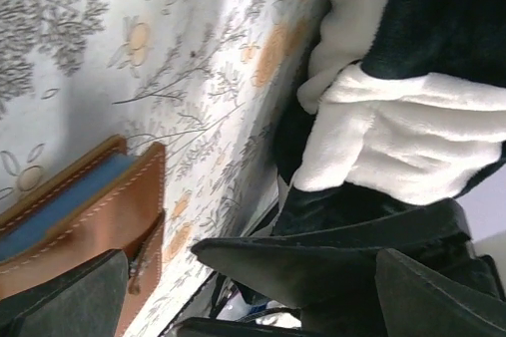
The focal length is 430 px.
the wallet at pixel column 93, row 212 lateral side = left
